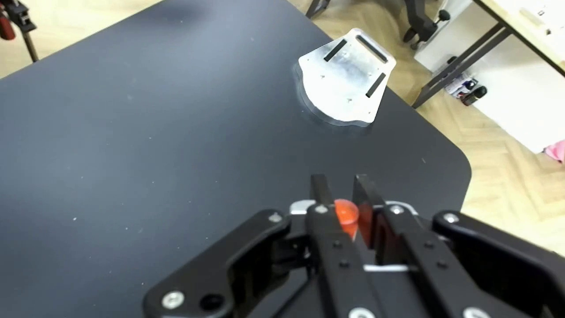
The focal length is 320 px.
Q: Say how far pixel (394,21) is from pixel (309,229). I need it in cm.
A: 261.5 centimetres
Q: Which is at a greater distance from the camera, pixel (121,106) or pixel (535,152)?
A: pixel (535,152)
Q: Determine whether pixel (469,138) is located at a distance greater than 440 centimetres from the camera. Answer yes or no.
A: no
